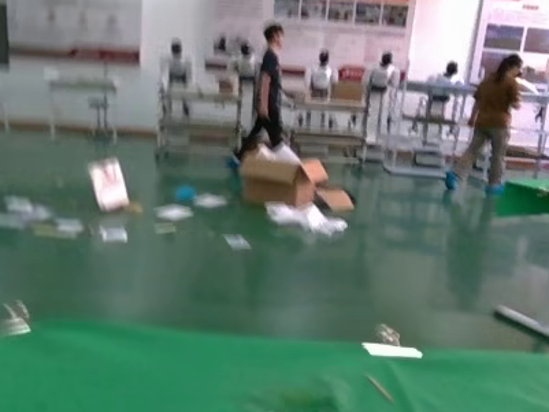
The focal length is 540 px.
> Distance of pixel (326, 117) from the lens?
7.24 metres
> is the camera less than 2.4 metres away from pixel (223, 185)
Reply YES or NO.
NO
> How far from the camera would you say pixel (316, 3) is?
6.92 metres
